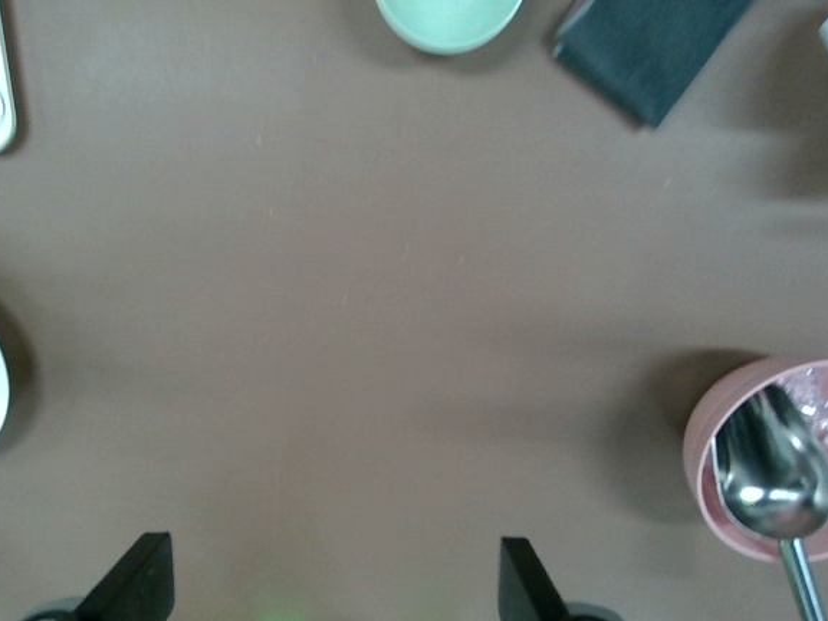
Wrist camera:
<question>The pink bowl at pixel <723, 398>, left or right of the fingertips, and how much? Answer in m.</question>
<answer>Something like 0.316 m right.</answer>
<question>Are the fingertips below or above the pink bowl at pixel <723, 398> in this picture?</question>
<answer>In the picture, the fingertips are below the pink bowl at pixel <723, 398>.</answer>
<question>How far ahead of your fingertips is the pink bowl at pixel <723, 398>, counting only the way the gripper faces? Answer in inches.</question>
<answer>Around 12.4 in to go.</answer>
